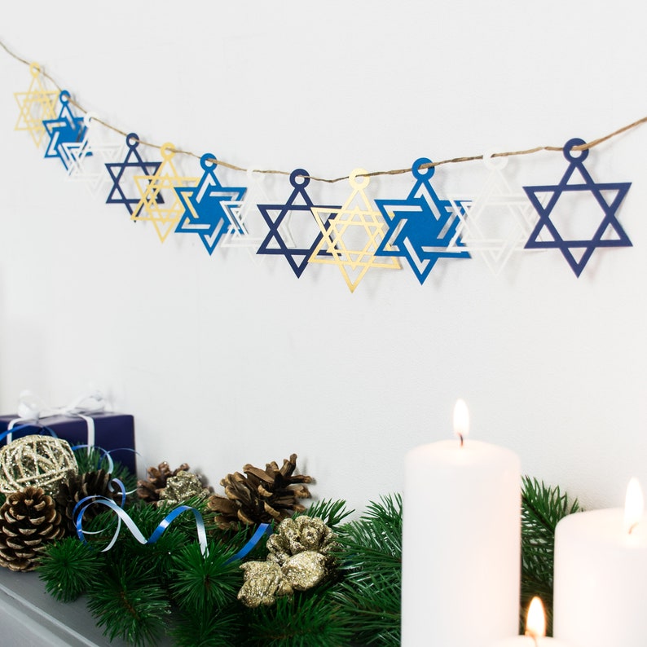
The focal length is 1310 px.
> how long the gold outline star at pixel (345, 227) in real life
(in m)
0.13 m
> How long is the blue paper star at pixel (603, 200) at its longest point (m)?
0.12 m
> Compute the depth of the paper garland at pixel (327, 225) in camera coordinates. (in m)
1.40 m
